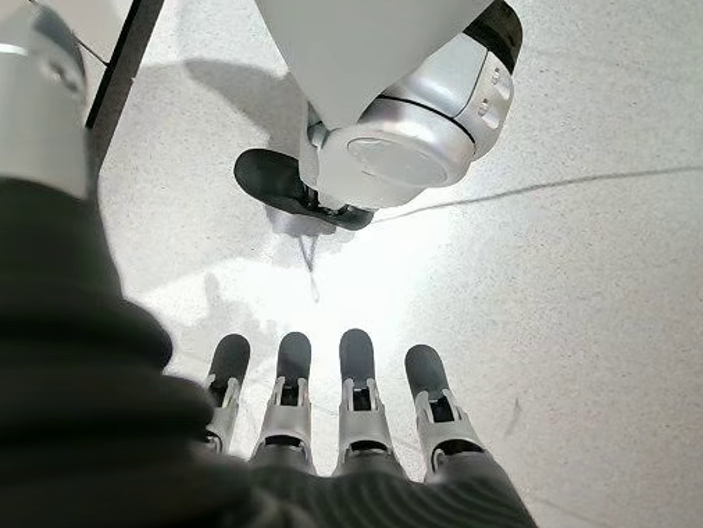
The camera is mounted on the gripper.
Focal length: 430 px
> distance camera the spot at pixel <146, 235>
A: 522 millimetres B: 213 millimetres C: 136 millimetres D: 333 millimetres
A
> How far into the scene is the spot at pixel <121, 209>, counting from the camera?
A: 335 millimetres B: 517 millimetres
B
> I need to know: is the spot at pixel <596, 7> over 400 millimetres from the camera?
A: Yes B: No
A
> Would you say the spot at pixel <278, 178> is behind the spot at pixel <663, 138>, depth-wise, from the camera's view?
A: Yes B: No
B
